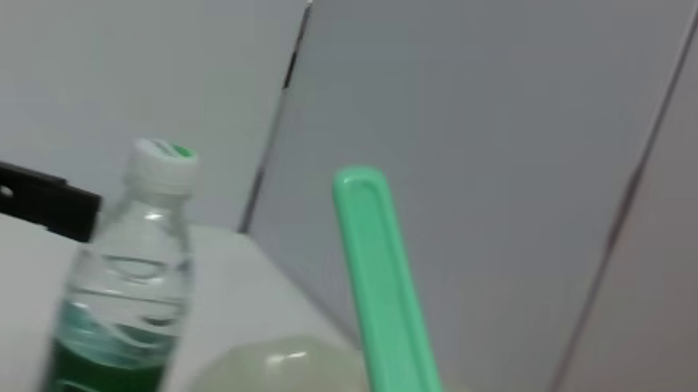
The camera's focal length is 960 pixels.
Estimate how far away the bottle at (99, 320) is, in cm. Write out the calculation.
Real span: about 5.6 cm
Edge pixels: (59, 309), (175, 343)
Span in pixels = sqrt((175 - 59)^2 + (343 - 309)^2) = 121 px
Distance from the camera = focal length * real span / span in pixels = 960 * 5.6 / 121 = 44.4 cm
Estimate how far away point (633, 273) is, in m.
0.538
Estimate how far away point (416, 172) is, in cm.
71.8
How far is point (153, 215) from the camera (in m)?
0.434
